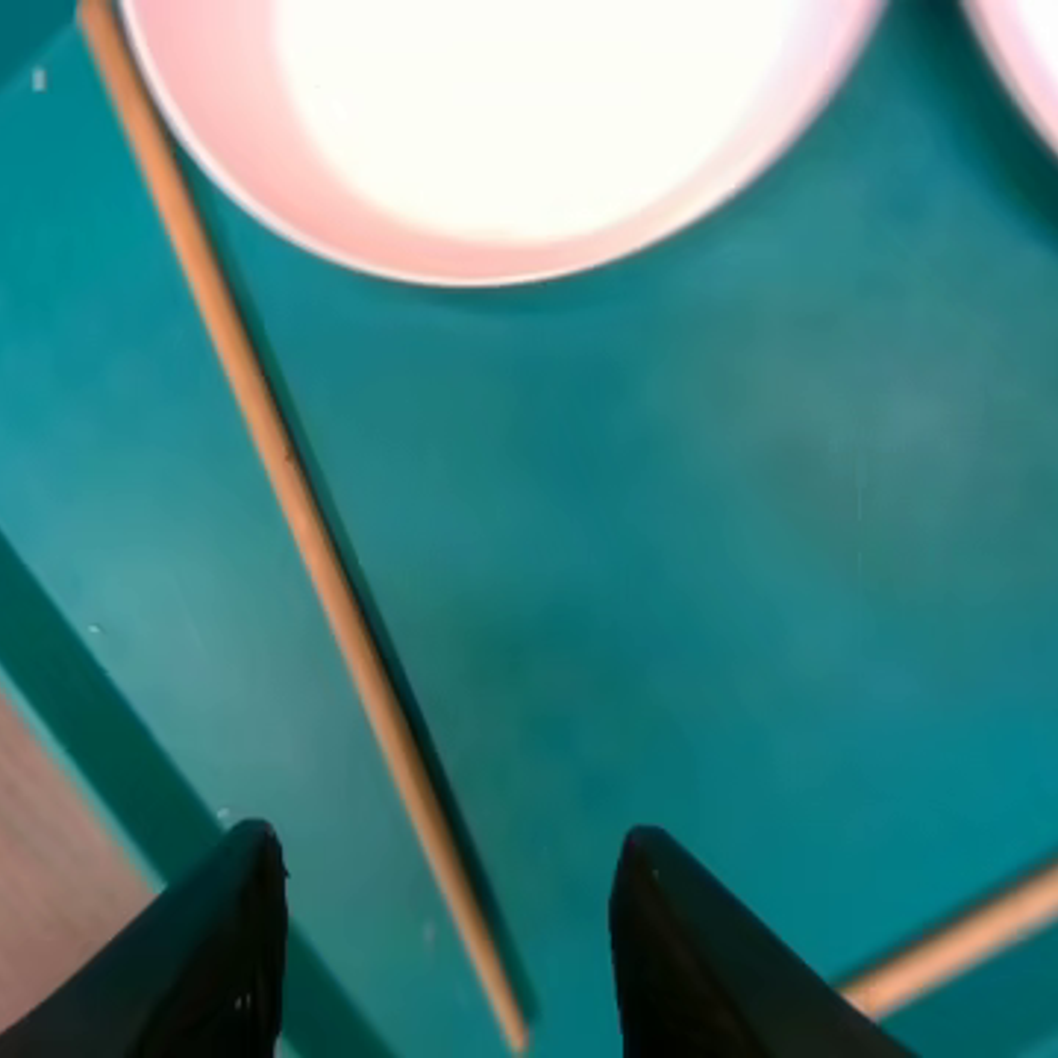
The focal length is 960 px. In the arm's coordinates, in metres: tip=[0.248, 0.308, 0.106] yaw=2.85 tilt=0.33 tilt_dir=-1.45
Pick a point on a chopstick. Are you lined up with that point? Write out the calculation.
Chopstick: pixel (345, 606)
Where the gripper would land: (515, 623)
Gap right in the image ≈ -0.037 m
Gap up in the image ≈ 0.002 m
Image right, in the arm's axes = (cos(yaw), sin(yaw)) = (cos(2.85), sin(2.85)) = (-0.958, 0.287)
Image up, in the arm's axes = (-sin(yaw), cos(yaw)) = (-0.287, -0.958)
Move = gap right × image right + gap up × image up = -0.037 × (-0.958, 0.287) + 0.002 × (-0.287, -0.958) = (0.035, -0.013) m
Goal = tip + move = (0.248, 0.308) + (0.035, -0.013) = (0.283, 0.295) m
Distance to move = √(0.035² + (-0.013)²) = 0.037 m
Lined up (within 0.02 m)? 0.037 ≥ 0.02, so no
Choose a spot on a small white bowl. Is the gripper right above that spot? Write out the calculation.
Small white bowl: pixel (468, 142)
Where the gripper would land: (515, 623)
Gap right in the image ≈ -0.010 m
Gap up in the image ≈ 0.096 m
Image right, in the arm's axes = (cos(yaw), sin(yaw)) = (cos(2.85), sin(2.85)) = (-0.958, 0.287)
Image up, in the arm's axes = (-sin(yaw), cos(yaw)) = (-0.287, -0.958)
Move = gap right × image right + gap up × image up = -0.010 × (-0.958, 0.287) + 0.096 × (-0.287, -0.958) = (-0.018, -0.095) m
Goal = tip + move = (0.248, 0.308) + (-0.018, -0.095) = (0.230, 0.213) m
Distance to move = √((-0.018)² + (-0.095)²) = 0.097 m
Lined up (within 0.02 m)? 0.097 ≥ 0.02, so no
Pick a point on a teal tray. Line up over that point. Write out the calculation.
Teal tray: pixel (859, 512)
Where the gripper would land: (515, 623)
Gap right in the image ≈ 0.068 m
Gap up in the image ≈ 0.026 m
Image right, in the arm's axes = (cos(yaw), sin(yaw)) = (cos(2.85), sin(2.85)) = (-0.958, 0.287)
Image up, in the arm's axes = (-sin(yaw), cos(yaw)) = (-0.287, -0.958)
Move = gap right × image right + gap up × image up = 0.068 × (-0.958, 0.287) + 0.026 × (-0.287, -0.958) = (-0.073, -0.005) m
Goal = tip + move = (0.248, 0.308) + (-0.073, -0.005) = (0.175, 0.303) m
Distance to move = √((-0.073)² + (-0.005)²) = 0.073 m
Already lined up (within 0.02 m)? 0.073 ≥ 0.02, so no
